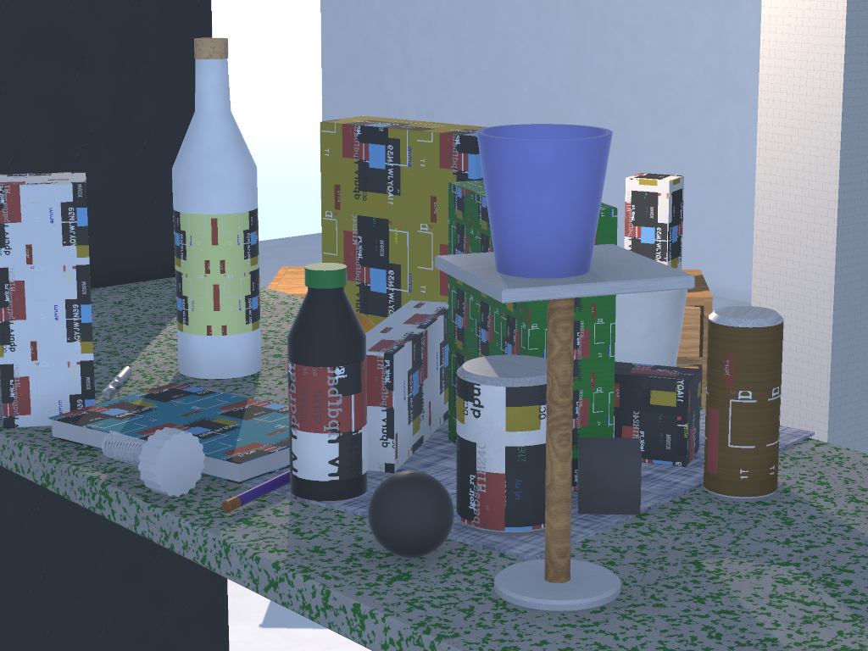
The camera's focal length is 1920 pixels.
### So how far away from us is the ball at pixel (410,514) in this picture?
1.2 metres.

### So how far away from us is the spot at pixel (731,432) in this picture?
1.4 metres.

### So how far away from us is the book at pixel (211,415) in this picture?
1.5 metres.

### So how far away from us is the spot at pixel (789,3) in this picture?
3.0 metres.

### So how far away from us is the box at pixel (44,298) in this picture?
1.5 metres.

